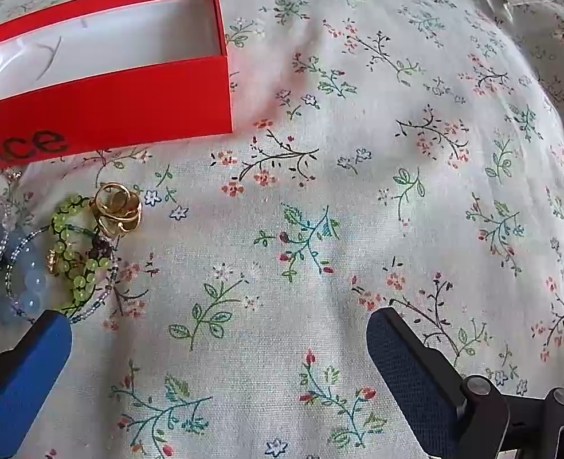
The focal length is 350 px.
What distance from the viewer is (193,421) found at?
134 millimetres

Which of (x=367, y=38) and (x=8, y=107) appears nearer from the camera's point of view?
(x=8, y=107)

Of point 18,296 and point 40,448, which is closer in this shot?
point 40,448

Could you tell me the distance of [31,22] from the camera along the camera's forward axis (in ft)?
0.542

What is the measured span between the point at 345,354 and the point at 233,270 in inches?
2.67

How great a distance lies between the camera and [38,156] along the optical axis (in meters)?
0.176

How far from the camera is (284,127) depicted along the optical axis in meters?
0.198

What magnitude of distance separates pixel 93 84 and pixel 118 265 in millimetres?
90

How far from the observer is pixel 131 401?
131 mm

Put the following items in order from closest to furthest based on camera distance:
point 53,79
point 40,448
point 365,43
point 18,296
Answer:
point 40,448
point 18,296
point 53,79
point 365,43

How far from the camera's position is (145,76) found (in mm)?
143

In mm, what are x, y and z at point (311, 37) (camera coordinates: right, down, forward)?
(27, -142, 238)

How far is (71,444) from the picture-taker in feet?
0.389

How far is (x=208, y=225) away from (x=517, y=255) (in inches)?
7.42

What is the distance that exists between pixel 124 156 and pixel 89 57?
0.070 metres

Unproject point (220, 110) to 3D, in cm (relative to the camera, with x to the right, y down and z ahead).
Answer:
(-3.1, -6.3, 17.7)

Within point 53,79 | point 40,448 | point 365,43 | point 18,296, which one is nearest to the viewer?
point 40,448

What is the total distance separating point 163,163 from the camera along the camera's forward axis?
0.179 metres

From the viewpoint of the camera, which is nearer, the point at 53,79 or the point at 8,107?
the point at 8,107

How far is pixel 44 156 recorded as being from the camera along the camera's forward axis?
17.7 cm

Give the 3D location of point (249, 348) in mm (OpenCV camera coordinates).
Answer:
(-13, 53, 152)

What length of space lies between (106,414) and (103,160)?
134 millimetres

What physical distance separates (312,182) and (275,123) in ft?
0.133
